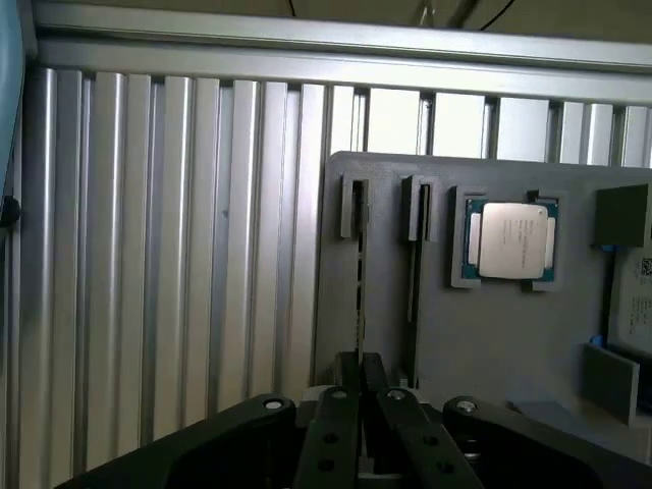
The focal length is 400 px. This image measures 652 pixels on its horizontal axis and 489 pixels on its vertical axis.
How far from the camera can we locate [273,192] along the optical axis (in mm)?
240

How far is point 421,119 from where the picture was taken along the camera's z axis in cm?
24.3

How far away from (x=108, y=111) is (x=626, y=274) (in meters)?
0.312

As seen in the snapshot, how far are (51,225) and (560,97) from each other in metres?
0.317

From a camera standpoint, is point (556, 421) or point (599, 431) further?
point (599, 431)

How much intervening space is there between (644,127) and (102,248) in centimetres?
33.9

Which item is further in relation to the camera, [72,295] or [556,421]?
[72,295]

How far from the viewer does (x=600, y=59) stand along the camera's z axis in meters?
0.241

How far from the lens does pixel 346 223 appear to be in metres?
0.216

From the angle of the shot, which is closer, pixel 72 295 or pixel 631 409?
pixel 631 409

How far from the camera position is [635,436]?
245 mm

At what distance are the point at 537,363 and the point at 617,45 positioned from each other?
20.0 centimetres

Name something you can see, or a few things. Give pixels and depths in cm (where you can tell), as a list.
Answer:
- holder plate (488,346): 23.8 cm
- ram (358,274)

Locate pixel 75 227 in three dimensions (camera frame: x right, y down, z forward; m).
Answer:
(-0.148, -0.013, 0.237)

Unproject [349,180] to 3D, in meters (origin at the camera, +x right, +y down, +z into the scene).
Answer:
(0.013, -0.036, 0.213)

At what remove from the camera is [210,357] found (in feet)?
0.799

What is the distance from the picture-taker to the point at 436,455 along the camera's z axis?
7.7 centimetres

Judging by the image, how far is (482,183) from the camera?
0.769 ft
